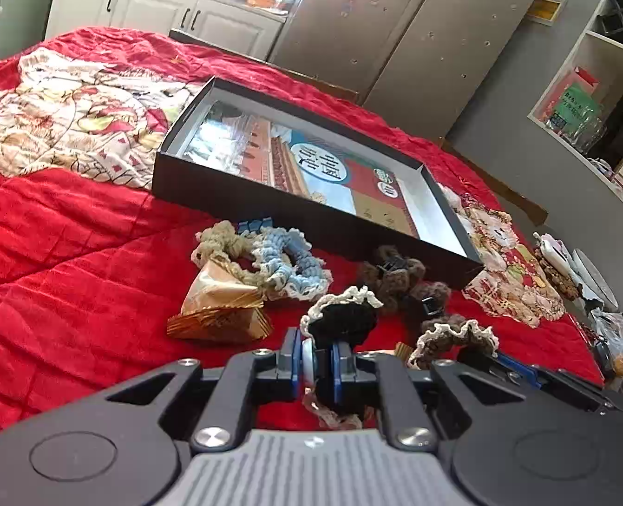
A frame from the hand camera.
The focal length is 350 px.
Q1. Does the gold snack wrapper seen at 222,307 sit beyond the 10 in mark from the camera?
A1. no

Q2. Does the tan scrunchie seen at 222,247 sit beyond the 5 in mark from the camera?
A2. yes

Q3. Does the point at 573,269 sit beyond the 15 in mark from the camera?
A3. yes

Q4. Does the point at 376,294 sit beyond the 6.9 in mark from the camera?
A4. yes

Q5. Does the point at 409,247 sit beyond the 20 in mark from the camera?
A5. no

Q6. Does the point at 583,287 sit beyond the 14 in mark from the camera?
A6. yes

